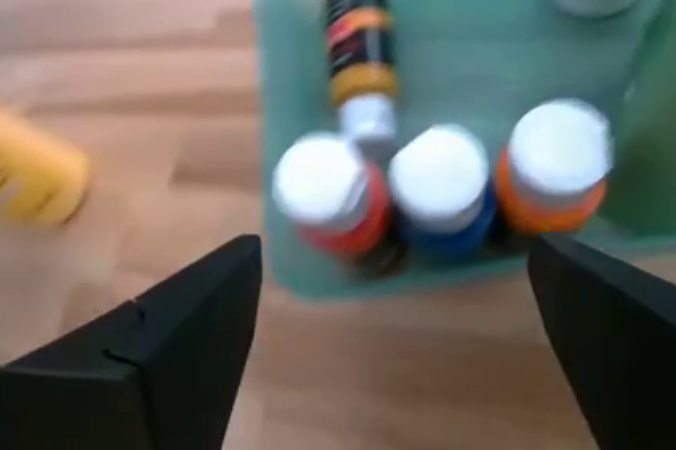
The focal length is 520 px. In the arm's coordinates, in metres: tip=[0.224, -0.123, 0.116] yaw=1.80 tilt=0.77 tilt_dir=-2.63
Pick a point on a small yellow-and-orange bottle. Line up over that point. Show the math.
Small yellow-and-orange bottle: at (358, 20)
Going straight down, the gripper lands at: (459, 309)
Gap right in the picture ~ -0.037 m
Gap up in the picture ~ 0.134 m
Picture right, in the arm's axes = (cos(yaw), sin(yaw)) = (cos(1.80), sin(1.80)) = (-0.227, 0.974)
Picture up, in the arm's axes = (-sin(yaw), cos(yaw)) = (-0.974, -0.227)
Move = gap right * picture right + gap up * picture up = -0.037 * (-0.227, 0.974) + 0.134 * (-0.974, -0.227) = (-0.122, -0.066) m
Goal = tip + move = (0.224, -0.123) + (-0.122, -0.066) = (0.102, -0.189) m
Distance to move = sqrt((-0.122)**2 + (-0.066)**2) = 0.139 m
Already lined up (within 0.02 m)? 0.139 >= 0.02, so no
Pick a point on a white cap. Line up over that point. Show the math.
White cap: at (439, 164)
Going straight down, the gripper lands at: (459, 309)
Gap right in the picture ~ 0.005 m (as if seen from straight overhead; perspective puts the point's pixel left of the landing spot)
Gap up in the picture ~ 0.031 m
Picture right, in the arm's axes = (cos(yaw), sin(yaw)) = (cos(1.80), sin(1.80)) = (-0.227, 0.974)
Picture up, in the arm's axes = (-sin(yaw), cos(yaw)) = (-0.974, -0.227)
Move = gap right * picture right + gap up * picture up = 0.005 * (-0.227, 0.974) + 0.031 * (-0.974, -0.227) = (-0.031, -0.002) m
Goal = tip + move = (0.224, -0.123) + (-0.031, -0.002) = (0.193, -0.125) m
Distance to move = sqrt((-0.031)**2 + (-0.002)**2) = 0.031 m
Already lined up (within 0.02 m)? 0.031 >= 0.02, so no
